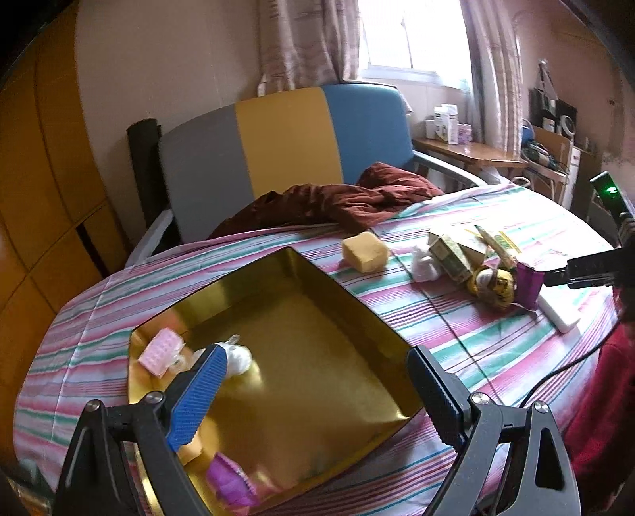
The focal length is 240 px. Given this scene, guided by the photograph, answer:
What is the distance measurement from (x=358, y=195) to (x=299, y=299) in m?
0.258

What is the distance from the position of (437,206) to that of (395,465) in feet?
1.755

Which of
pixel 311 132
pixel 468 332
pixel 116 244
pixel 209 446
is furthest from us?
pixel 116 244

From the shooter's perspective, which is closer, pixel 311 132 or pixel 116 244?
pixel 311 132

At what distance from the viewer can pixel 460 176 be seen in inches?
29.05

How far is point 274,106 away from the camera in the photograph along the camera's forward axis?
0.811 meters

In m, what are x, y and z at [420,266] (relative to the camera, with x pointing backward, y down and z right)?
(-0.321, -0.016, 0.146)

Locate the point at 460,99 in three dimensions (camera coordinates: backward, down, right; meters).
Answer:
(-1.102, -1.207, 0.978)

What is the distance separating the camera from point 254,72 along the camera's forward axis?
33.50 inches

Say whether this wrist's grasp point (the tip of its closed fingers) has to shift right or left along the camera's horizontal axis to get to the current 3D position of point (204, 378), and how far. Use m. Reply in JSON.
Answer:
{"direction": "left", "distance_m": 0.047}

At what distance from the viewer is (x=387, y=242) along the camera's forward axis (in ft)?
1.389

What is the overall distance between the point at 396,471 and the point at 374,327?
0.480ft

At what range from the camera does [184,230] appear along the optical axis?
95.5 centimetres

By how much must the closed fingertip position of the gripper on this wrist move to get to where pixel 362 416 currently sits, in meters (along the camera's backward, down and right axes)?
(-0.072, 0.097, 0.045)

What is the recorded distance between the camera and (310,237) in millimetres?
466

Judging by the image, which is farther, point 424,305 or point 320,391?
point 424,305

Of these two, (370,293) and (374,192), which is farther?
(374,192)

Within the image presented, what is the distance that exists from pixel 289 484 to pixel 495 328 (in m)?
0.292

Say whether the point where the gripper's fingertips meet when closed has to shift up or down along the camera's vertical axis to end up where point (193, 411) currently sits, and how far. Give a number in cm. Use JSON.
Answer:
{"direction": "down", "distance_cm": 1.7}

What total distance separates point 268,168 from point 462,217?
0.744 m

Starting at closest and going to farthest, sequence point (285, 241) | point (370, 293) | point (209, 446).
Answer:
point (209, 446) → point (370, 293) → point (285, 241)

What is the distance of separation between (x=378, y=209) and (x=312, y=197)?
0.143 metres

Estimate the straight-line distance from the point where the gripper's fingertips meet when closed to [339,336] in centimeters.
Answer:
15.7

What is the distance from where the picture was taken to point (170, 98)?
804mm

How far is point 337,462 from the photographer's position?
0.559ft

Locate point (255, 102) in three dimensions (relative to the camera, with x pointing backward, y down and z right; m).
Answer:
(-0.794, -0.723, -0.249)

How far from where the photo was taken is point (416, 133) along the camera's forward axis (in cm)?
122.0
